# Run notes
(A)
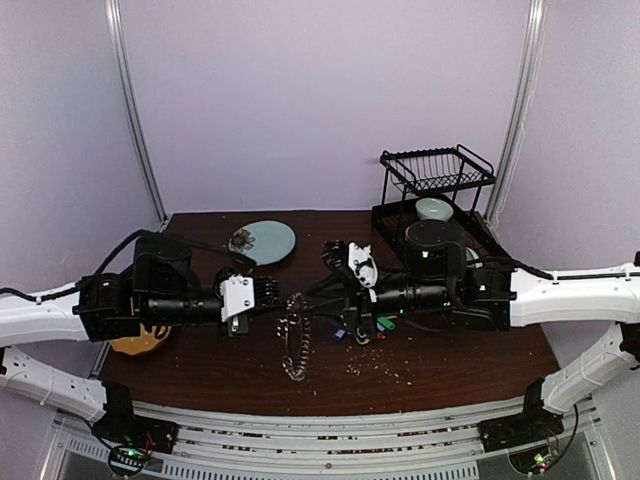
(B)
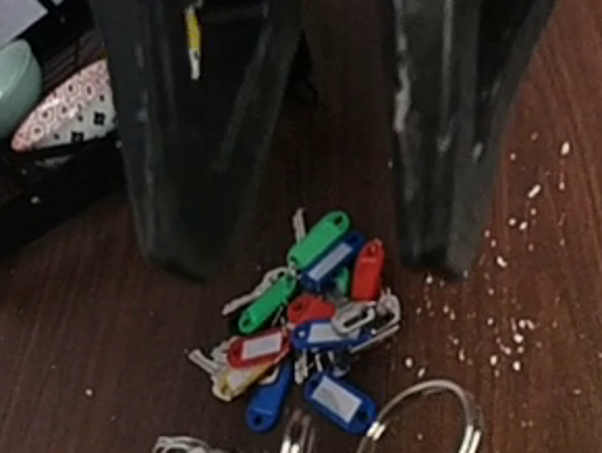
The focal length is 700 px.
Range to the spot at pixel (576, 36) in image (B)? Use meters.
0.425
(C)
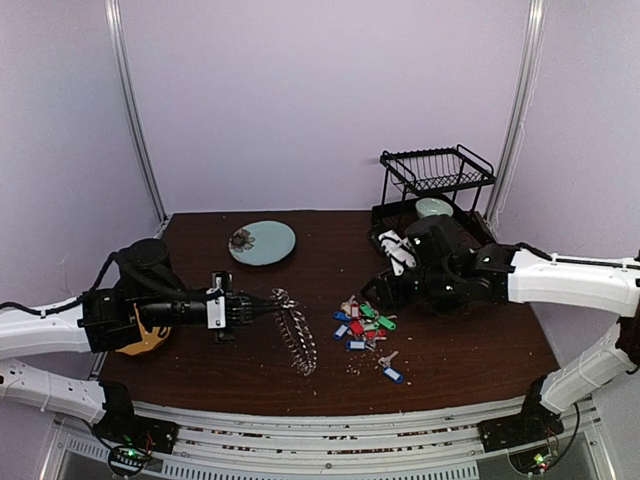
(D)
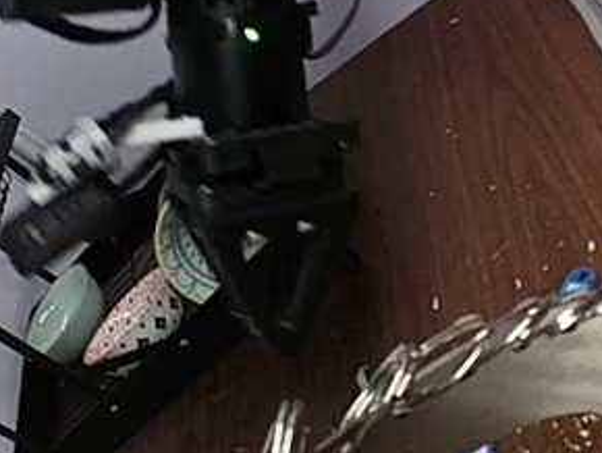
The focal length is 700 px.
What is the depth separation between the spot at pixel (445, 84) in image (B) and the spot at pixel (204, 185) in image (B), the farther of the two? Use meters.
0.027
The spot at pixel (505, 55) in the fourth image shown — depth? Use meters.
0.563
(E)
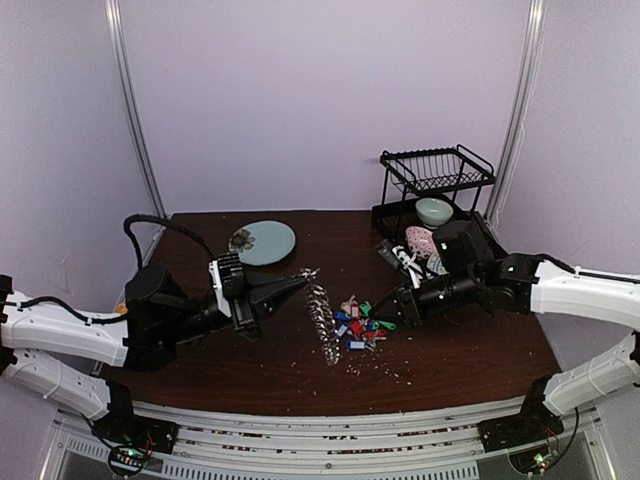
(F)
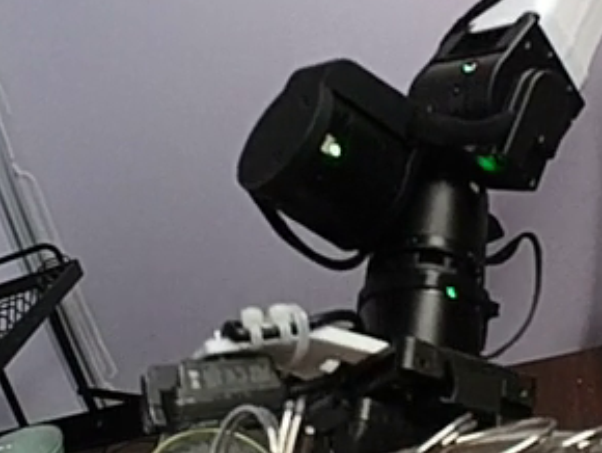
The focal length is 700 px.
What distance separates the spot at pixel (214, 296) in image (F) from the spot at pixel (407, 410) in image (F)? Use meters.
0.631
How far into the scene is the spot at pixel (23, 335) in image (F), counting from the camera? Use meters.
0.532
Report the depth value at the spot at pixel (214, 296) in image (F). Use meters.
0.878
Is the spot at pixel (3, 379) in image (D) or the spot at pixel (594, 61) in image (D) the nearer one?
spot at pixel (594, 61) in image (D)
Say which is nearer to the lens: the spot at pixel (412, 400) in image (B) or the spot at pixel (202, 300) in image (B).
spot at pixel (412, 400) in image (B)
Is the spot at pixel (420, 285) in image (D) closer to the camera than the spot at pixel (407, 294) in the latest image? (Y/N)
N
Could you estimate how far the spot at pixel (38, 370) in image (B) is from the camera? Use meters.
0.531
